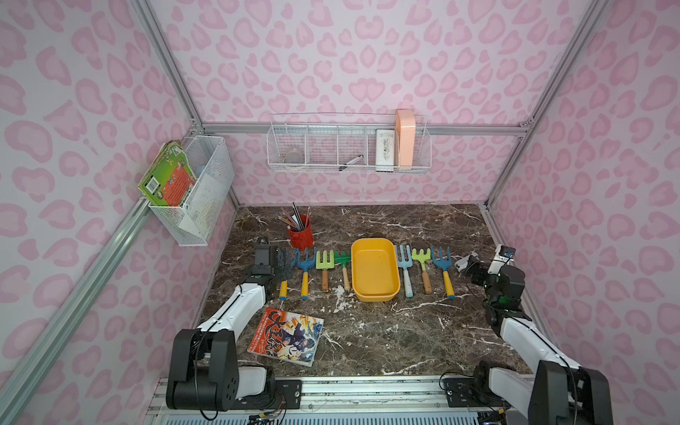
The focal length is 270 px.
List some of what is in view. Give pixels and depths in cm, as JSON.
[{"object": "white papers in basket", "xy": [198, 218], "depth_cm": 83.7}, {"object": "grey round object", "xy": [293, 156], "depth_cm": 99.0}, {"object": "manga comic book", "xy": [286, 335], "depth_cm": 84.6}, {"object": "green red book", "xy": [169, 179], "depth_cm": 73.7}, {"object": "white card box", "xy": [385, 139], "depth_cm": 93.5}, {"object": "pink box", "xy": [405, 119], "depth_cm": 83.5}]
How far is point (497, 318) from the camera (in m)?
0.641
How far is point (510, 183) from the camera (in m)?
1.135
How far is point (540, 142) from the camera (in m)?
0.953
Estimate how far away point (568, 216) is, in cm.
84.3
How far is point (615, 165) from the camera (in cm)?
69.7
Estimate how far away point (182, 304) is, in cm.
89.1
